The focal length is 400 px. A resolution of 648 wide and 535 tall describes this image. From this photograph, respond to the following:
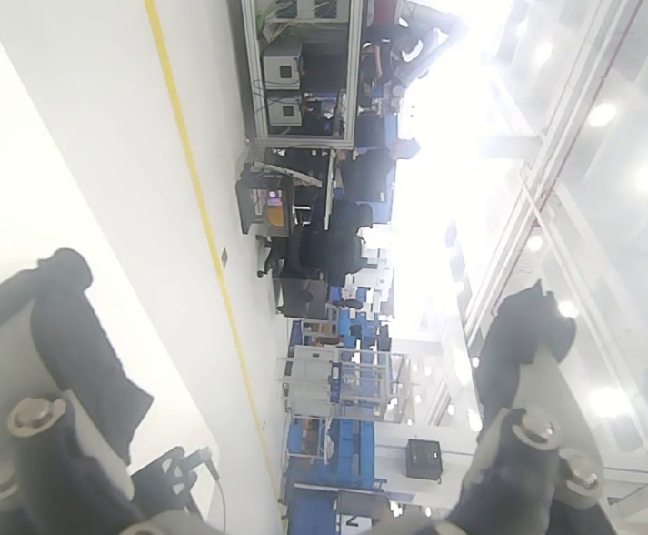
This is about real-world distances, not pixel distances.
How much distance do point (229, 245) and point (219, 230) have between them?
0.279 meters

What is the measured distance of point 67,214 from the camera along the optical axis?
1.390 feet

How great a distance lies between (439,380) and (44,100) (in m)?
6.472

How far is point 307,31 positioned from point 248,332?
2500 millimetres

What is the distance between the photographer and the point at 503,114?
654.5cm

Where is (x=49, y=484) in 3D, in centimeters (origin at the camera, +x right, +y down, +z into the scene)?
(-4.9, 3.9, 6.8)

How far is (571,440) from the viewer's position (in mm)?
88

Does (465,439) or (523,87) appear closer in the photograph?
(465,439)

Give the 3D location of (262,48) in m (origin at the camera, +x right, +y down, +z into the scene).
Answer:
(-0.446, -1.519, 2.881)

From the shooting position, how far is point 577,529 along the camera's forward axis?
0.265ft

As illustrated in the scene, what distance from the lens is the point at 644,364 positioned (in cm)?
452.7

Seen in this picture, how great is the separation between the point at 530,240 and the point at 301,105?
180.29 inches

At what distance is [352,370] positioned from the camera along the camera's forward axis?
569.6 cm

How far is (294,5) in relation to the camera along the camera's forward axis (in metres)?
2.712

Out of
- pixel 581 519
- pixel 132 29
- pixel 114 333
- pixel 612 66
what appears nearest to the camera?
pixel 581 519

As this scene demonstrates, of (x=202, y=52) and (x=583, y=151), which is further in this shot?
(x=583, y=151)

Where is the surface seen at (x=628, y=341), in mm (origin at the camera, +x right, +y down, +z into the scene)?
(3375, 845, 4697)

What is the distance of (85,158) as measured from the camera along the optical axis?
1391 mm

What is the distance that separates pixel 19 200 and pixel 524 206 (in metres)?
6.819

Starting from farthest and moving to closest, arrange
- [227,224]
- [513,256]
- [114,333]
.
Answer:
[513,256]
[227,224]
[114,333]

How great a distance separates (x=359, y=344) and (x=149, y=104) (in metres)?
4.739

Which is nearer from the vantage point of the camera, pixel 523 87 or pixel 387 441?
pixel 387 441

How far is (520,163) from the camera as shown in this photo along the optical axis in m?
6.359
